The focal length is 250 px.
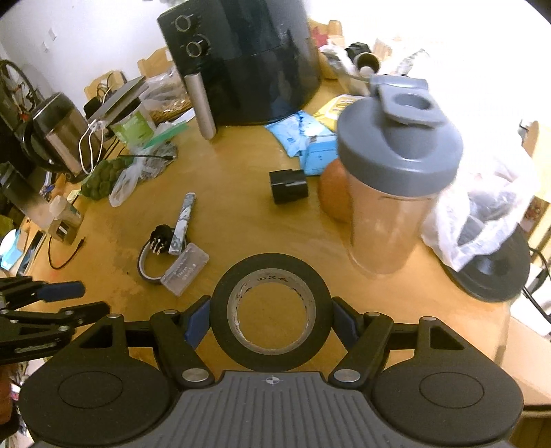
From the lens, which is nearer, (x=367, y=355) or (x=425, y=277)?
(x=367, y=355)

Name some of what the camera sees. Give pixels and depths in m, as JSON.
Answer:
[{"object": "grey core", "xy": [272, 311], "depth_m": 0.277}, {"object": "grey-lidded shaker bottle", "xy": [399, 193], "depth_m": 0.139}]

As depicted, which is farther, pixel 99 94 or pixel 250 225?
pixel 99 94

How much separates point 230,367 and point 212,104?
0.455 m

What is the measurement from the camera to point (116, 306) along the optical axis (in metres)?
0.326

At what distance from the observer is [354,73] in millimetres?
329

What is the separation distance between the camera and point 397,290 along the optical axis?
25.4 centimetres

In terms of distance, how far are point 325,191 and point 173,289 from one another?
222 mm

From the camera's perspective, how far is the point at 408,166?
12.2 centimetres

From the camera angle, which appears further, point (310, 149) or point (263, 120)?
point (263, 120)

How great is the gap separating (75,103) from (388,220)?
1.899 meters

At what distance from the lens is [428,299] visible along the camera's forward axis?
0.238m

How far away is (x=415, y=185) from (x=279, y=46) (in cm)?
37.3

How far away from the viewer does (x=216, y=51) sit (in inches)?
13.32

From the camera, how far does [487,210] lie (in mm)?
210

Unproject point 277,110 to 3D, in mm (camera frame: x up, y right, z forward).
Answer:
(241, 10, 440)

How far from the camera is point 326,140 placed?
34.8 centimetres

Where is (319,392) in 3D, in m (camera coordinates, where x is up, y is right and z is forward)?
(-0.035, 0.011, 0.052)
